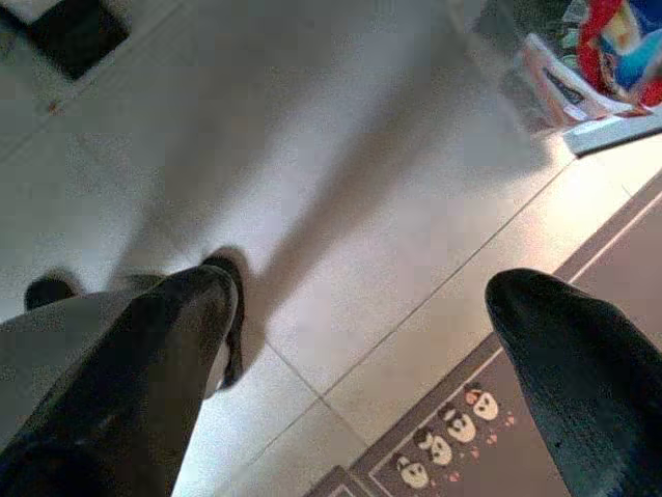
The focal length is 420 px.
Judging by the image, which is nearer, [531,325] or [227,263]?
[531,325]

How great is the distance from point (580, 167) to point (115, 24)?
27.30 inches

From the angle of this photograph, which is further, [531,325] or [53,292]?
[53,292]

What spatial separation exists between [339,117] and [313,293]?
0.26 m

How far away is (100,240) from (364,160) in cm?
40.4

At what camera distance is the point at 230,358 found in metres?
0.64

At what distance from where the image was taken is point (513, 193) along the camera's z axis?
2.051ft

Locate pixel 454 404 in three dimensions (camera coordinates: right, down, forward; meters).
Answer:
(0.188, 0.236, 0.641)

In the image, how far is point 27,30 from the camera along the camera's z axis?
0.56m

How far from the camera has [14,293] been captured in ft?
2.03

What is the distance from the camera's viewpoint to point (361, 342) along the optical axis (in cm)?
63.7

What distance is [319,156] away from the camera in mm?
608

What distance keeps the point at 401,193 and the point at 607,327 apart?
1.842 feet

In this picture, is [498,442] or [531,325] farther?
[498,442]

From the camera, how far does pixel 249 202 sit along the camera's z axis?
61.1 centimetres

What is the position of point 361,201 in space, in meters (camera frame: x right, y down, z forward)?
(0.044, -0.069, 0.617)

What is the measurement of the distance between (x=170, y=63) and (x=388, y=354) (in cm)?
52.8

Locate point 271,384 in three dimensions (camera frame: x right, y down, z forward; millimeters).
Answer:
(-91, 206, 640)

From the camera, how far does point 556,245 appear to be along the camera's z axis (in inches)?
24.90

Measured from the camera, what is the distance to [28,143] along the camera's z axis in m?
0.60

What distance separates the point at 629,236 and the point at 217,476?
0.73 meters
